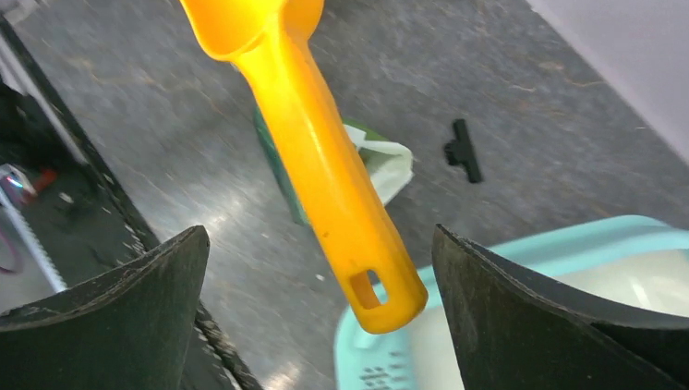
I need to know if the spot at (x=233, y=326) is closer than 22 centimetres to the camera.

nope

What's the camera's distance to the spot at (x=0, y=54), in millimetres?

595 millimetres

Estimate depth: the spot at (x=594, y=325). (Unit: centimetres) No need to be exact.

6 centimetres

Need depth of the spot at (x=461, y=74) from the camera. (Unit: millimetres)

643 millimetres

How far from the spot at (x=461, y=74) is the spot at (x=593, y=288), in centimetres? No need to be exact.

37 centimetres

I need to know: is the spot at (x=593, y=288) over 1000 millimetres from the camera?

nope

